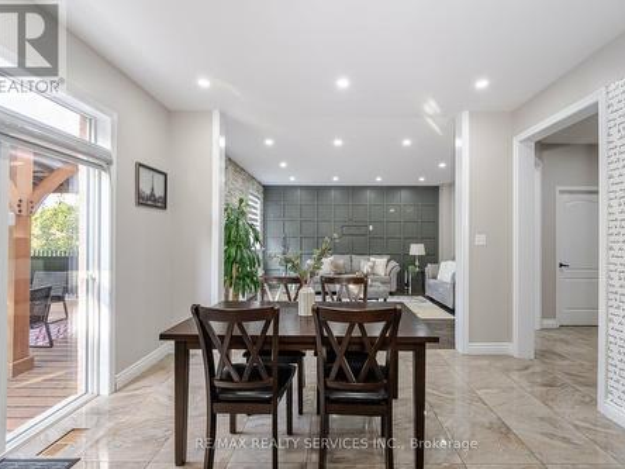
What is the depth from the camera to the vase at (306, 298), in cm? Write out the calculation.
Edge pixels: (308, 285), (303, 316)
Real span across the view ≈ 21.8 cm
Span in pixels = sqrt((308 - 303)^2 + (316 - 285)^2) = 31 px
Focal length ≈ 370 px
Depth = focal length * real span / span in pixels = 370 * 21.8 / 31 = 260.2 cm
